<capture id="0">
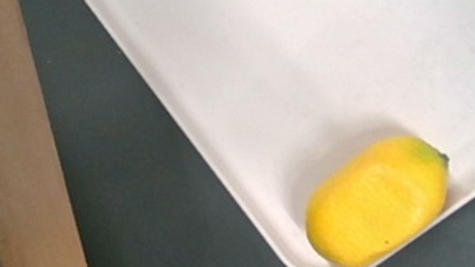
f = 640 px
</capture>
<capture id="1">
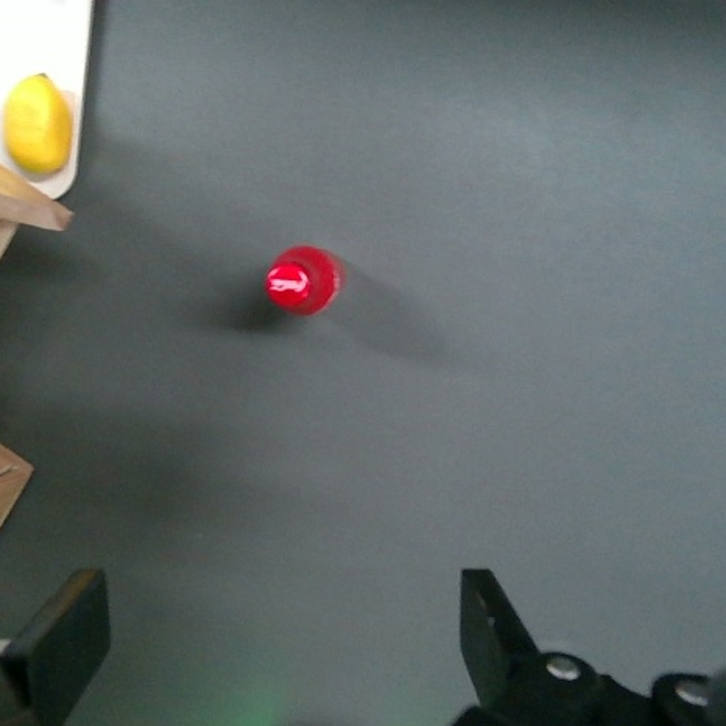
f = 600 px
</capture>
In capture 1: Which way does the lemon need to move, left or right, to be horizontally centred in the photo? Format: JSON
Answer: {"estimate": "right"}
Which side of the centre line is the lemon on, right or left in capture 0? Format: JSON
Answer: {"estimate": "right"}
